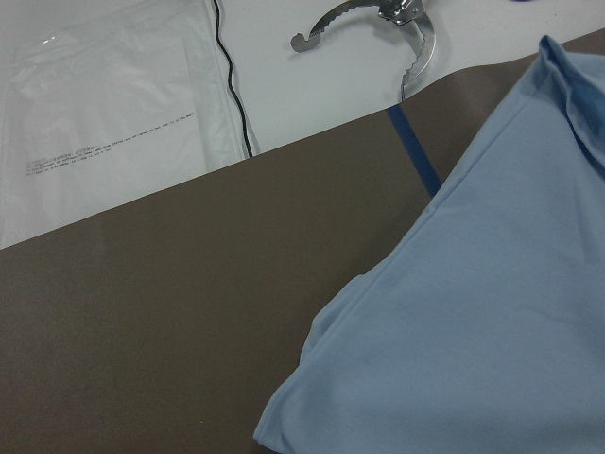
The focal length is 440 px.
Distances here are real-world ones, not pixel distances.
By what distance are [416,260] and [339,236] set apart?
5.2 cm

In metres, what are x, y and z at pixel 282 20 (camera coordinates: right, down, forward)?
(-0.026, -0.259, 0.544)

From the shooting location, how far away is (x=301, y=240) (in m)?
0.29

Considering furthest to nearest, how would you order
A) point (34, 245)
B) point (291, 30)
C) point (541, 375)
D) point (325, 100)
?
1. point (291, 30)
2. point (325, 100)
3. point (34, 245)
4. point (541, 375)

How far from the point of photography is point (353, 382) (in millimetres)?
245

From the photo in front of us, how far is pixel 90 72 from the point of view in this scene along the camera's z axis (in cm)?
56.9

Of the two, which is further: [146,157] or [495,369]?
[146,157]

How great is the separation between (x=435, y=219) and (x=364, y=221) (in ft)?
0.15

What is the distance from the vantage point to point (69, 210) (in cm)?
47.8

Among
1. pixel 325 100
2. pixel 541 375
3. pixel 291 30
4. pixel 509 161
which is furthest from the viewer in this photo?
pixel 291 30

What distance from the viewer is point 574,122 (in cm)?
29.2

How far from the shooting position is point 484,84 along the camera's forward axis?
1.038 ft

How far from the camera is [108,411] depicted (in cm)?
27.1

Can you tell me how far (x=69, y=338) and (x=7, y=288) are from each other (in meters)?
0.07

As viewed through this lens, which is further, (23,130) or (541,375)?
(23,130)

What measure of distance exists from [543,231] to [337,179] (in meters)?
0.13

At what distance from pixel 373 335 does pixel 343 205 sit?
0.298 ft

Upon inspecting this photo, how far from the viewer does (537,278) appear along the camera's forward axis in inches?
10.01

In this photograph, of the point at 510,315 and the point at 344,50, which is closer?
the point at 510,315

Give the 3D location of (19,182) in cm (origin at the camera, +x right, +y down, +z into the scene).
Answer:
(-32.9, -5.5, 50.8)

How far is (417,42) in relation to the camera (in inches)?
19.11

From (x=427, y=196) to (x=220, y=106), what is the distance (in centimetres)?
30.1

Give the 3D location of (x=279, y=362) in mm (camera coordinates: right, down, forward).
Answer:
(-14, 80, 264)
